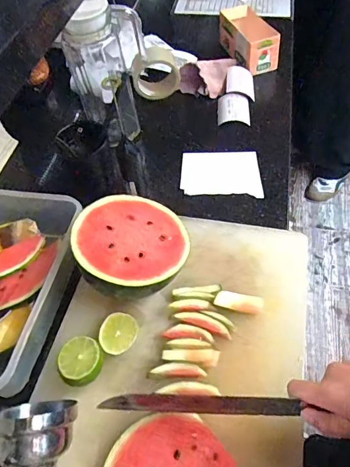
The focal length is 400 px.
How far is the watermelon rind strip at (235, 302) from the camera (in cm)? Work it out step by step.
Opposite edges: (214, 298), (263, 307)
Physical size ≈ 6.3 cm
Size in pixels = √((263 − 214)² + (307 − 298)²) = 50 px
Depth = focal length × physical size ÷ size in pixels = 400 × 6.3 ÷ 50 = 50.4 cm
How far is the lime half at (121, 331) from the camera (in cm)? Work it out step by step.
Opposite edges: (118, 312), (118, 355)
Physical size ≈ 5.2 cm
Size in pixels = 355 − 312 = 43 px
Depth = focal length × physical size ÷ size in pixels = 400 × 5.2 ÷ 43 = 48.4 cm
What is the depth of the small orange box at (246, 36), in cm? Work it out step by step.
Opposite edges: (219, 14), (278, 65)
Physical size ≈ 16.5 cm
Size in pixels = √((278 − 219)² + (65 − 14)²) = 78 px
Depth = focal length × physical size ÷ size in pixels = 400 × 16.5 ÷ 78 = 84.6 cm
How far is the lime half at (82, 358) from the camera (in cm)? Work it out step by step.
Opposite edges: (80, 335), (80, 386)
Physical size ≈ 5.7 cm
Size in pixels = 386 − 335 = 51 px
Depth = focal length × physical size ÷ size in pixels = 400 × 5.7 ÷ 51 = 44.7 cm
